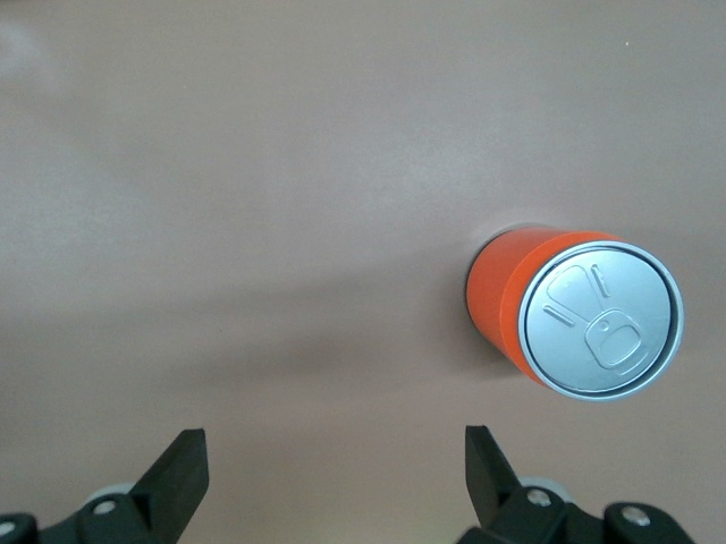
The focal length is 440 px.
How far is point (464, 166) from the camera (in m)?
0.615
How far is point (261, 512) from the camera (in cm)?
69.3
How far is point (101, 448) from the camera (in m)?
0.682
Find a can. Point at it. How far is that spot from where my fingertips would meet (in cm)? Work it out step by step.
Where the fingertips would meet: at (336, 433), depth ≈ 16.4 cm
Can: at (579, 306), depth ≈ 43.7 cm
Ahead = object depth - fingertip depth = 43.7 - 16.4 = 27.3 cm
Right of the fingertips ≈ 22.4 cm
Down from the fingertips ≈ -2.7 cm
Straight-line distance = sqrt(ahead^2 + right^2 + down^2) = sqrt(27.3^2 + 22.4^2 + (-2.7)^2) = 35.4 cm
